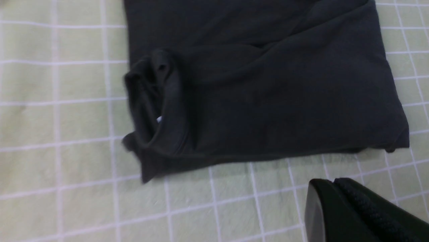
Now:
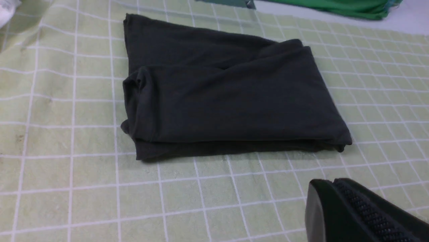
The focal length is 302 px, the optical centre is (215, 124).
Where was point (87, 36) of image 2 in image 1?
out of view
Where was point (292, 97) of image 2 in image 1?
[343, 89]
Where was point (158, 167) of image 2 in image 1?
[167, 193]
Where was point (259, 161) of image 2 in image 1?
[289, 172]
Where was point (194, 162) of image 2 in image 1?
[211, 181]
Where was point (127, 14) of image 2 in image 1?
out of view
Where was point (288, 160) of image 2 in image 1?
[324, 167]
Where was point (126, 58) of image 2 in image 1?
[123, 27]
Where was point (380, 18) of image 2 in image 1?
out of view
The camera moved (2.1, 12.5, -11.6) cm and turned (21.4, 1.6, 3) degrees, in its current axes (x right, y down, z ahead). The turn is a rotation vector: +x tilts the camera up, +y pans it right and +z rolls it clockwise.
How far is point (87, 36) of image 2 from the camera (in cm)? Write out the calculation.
In image 1: out of view, so can't triangulate
Estimated depth: about 45.1 cm
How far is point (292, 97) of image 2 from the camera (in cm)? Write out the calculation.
In image 1: (343, 89)
Lens distortion: small
Corrected for the turn = (343, 89) rotated by (-21.4, -1.6, -3) degrees = (337, 197)
Parallax in y = 197 - 97 = 100 px
Pixels from centre = 197 - 124 = 73 px
Depth = (focal length * move down - pixels from centre * move ahead) / parallax = (302 * 12.5 - 73 * (-11.6)) / 100 = (3775 - (-846.8)) / 100 = 4621.8 / 100 = 46.2 cm
